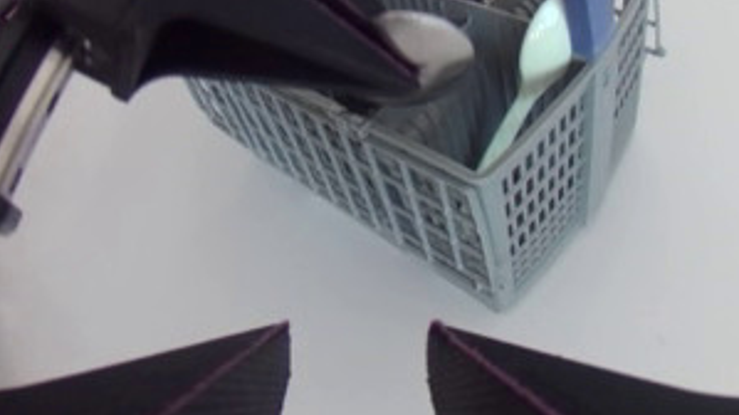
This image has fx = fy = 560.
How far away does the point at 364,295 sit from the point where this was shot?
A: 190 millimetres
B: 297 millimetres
B
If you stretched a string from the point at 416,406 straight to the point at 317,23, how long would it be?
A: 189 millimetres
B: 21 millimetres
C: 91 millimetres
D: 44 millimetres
A
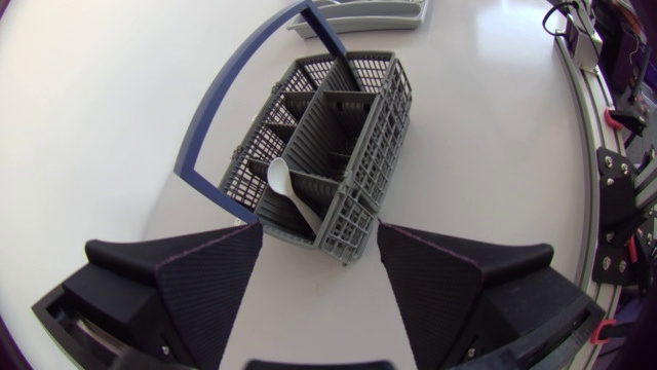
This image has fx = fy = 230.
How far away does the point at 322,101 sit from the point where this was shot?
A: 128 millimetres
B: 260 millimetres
B
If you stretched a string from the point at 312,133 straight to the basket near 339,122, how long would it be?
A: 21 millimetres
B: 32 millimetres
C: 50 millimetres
C
